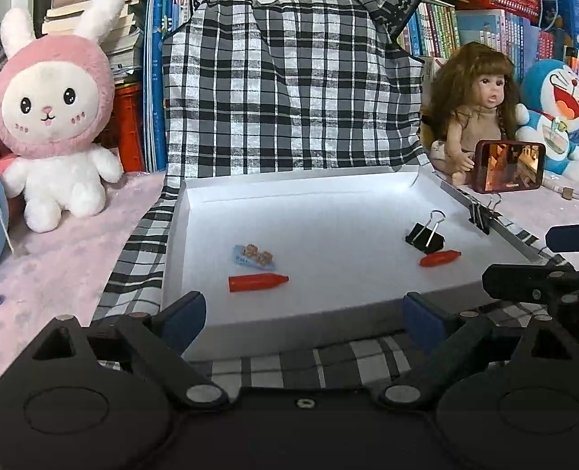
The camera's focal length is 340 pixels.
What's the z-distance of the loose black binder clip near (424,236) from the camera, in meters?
Around 0.311 m.
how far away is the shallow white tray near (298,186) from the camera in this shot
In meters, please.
Around 0.401 m.
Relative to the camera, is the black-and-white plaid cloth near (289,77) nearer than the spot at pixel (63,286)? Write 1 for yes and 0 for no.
0
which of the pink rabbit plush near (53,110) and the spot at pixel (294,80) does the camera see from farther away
The spot at pixel (294,80).
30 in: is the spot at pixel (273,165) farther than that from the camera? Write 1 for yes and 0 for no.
0
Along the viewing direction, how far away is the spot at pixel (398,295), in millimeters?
Around 257 mm.
